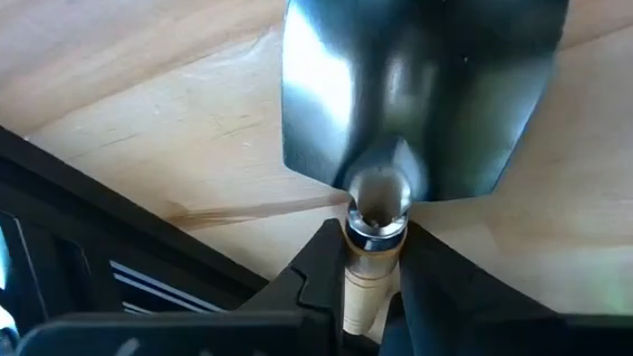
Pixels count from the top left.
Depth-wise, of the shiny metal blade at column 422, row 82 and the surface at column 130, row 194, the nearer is the shiny metal blade at column 422, row 82.
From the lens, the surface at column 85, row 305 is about 119 millimeters away.
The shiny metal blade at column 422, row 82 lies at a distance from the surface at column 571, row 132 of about 29 millimeters.
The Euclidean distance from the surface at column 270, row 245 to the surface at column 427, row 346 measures 67 millimeters.
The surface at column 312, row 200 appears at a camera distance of 96 millimeters.
